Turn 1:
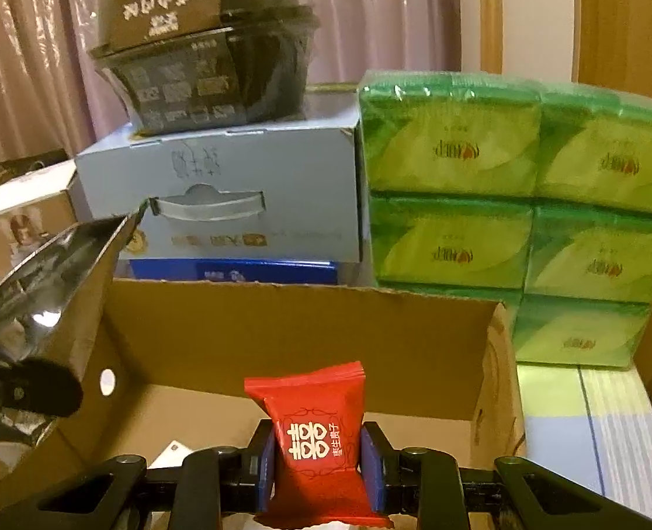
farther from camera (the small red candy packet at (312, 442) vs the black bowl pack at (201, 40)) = The black bowl pack
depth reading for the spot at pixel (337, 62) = 114 centimeters
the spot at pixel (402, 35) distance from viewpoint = 106 centimeters
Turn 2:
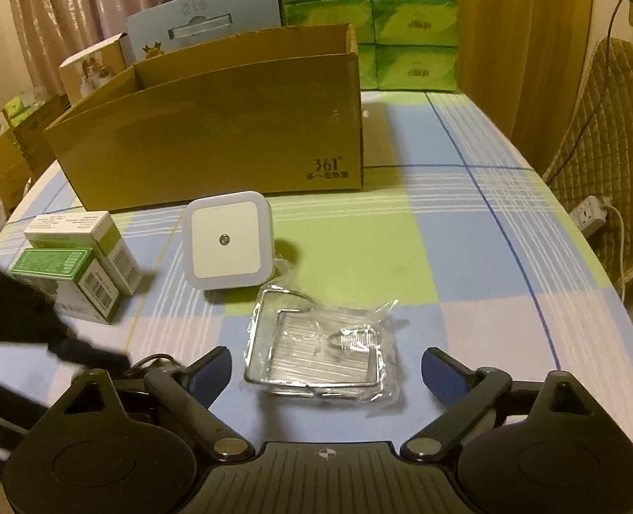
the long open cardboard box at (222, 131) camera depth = 26 centimeters
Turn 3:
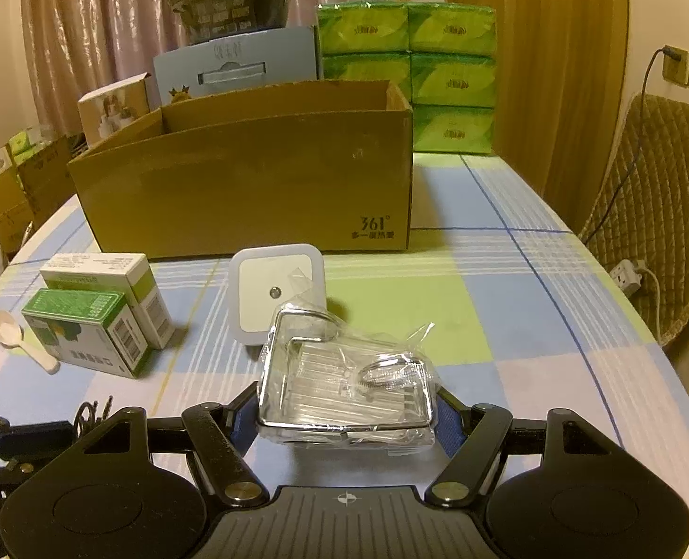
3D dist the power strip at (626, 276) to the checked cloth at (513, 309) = 54 centimeters
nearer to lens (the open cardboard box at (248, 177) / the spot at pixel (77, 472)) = The spot at pixel (77, 472)
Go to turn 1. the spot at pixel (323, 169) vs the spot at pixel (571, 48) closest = The spot at pixel (323, 169)
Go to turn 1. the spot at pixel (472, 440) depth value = 31 centimeters
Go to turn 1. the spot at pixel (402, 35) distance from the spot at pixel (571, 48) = 75 centimeters
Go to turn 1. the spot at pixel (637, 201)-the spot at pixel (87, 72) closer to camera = The spot at pixel (637, 201)
